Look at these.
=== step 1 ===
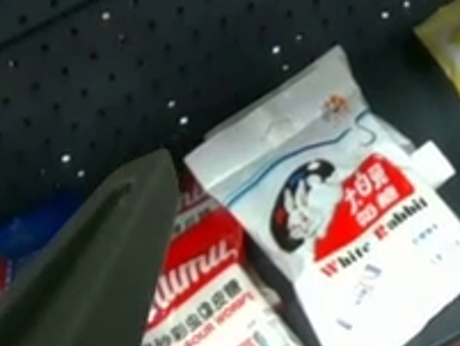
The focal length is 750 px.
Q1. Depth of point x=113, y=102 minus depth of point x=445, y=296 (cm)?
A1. 16.0cm

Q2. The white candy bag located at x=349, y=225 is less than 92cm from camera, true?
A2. yes

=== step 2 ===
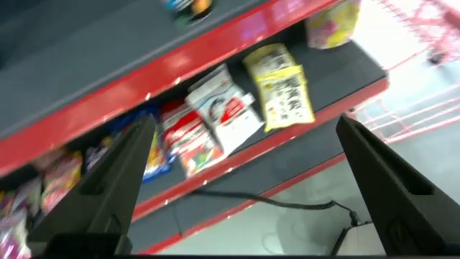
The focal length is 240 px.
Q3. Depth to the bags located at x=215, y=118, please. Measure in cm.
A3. 67.8cm

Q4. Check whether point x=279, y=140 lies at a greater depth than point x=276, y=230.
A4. no

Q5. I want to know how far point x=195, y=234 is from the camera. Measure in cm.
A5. 106.0cm

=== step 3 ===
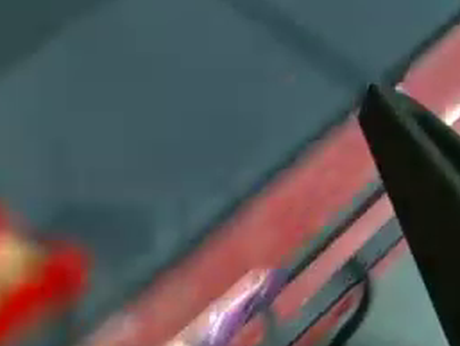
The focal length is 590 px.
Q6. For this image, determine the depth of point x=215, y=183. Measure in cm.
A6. 27.6cm

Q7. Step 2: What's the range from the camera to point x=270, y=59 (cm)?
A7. 74.0cm

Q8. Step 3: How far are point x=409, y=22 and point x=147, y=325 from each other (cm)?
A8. 20.2cm

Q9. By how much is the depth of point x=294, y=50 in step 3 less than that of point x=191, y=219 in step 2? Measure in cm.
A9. 70.8cm

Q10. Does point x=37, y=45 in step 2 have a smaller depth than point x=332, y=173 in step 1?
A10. yes

